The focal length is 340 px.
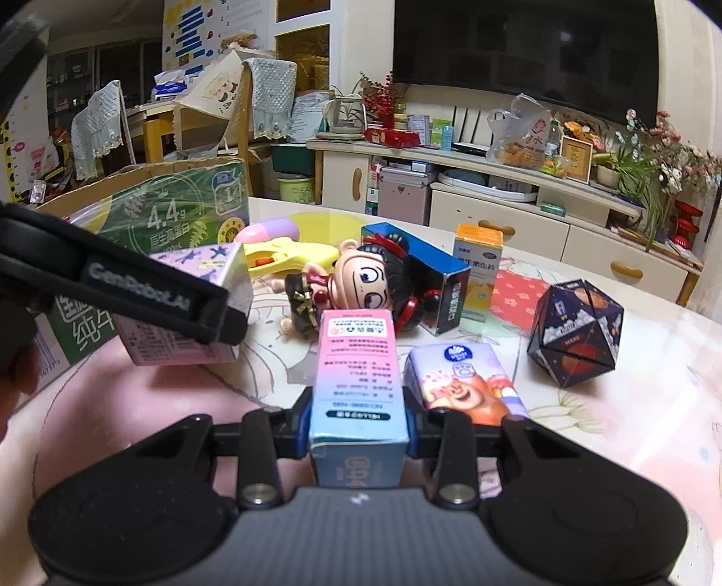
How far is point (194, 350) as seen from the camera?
0.495 ft

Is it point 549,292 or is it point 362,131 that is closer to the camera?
point 549,292

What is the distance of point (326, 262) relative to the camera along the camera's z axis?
0.273 meters

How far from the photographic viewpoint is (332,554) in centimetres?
4.2

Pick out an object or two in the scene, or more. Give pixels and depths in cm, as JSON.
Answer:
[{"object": "cartoon-bear pack", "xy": [465, 388], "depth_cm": 14.7}]

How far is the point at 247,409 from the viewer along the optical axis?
0.166 meters

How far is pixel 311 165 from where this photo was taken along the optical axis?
1.429 meters

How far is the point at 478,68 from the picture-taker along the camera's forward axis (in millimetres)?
1031

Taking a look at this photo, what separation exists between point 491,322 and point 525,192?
3.433 ft

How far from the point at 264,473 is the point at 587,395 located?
0.198 m

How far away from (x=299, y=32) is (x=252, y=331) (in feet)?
6.190

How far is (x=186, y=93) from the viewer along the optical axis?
3.502 feet

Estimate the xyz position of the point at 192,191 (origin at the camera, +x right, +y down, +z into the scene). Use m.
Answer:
(-0.136, -0.100, 0.232)

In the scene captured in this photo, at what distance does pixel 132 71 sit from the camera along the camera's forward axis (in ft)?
8.231

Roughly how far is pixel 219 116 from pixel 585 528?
1655 millimetres

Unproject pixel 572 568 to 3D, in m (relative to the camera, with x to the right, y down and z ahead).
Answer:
(0.034, 0.041, 0.034)

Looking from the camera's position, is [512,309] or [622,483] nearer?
[622,483]

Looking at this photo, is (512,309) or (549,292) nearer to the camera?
(549,292)
